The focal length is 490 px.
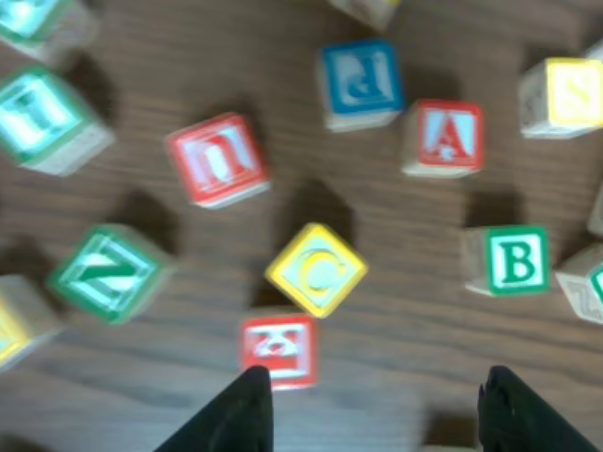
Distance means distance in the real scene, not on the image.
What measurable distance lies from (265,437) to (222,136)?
137 mm

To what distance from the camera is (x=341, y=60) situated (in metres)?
0.206

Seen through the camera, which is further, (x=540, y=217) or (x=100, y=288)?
(x=540, y=217)

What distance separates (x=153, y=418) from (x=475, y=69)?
227 mm

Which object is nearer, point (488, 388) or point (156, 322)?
point (488, 388)

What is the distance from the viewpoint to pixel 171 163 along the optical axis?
0.232 metres

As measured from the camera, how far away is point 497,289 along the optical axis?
0.680 feet

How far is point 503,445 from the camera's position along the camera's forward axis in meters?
0.076

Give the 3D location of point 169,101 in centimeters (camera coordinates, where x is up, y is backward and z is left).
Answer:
(5.7, -23.3, 5.9)

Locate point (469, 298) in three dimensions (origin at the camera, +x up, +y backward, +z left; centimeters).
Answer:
(-3.7, -23.7, -8.5)

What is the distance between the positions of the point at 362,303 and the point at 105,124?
14.2cm

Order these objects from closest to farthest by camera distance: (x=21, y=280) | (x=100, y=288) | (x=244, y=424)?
(x=244, y=424) < (x=100, y=288) < (x=21, y=280)

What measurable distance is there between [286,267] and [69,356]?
0.106 metres

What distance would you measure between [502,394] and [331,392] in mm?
165

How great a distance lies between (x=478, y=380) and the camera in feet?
0.775

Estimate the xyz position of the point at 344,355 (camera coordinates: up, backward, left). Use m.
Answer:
(-0.062, -0.234, -0.021)

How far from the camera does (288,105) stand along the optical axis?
0.770 feet

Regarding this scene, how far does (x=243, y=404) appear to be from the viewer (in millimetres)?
79

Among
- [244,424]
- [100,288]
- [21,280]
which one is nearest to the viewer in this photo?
[244,424]

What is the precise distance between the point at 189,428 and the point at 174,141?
0.149 m

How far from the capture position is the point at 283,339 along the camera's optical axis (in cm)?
20.3

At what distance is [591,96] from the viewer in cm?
21.0
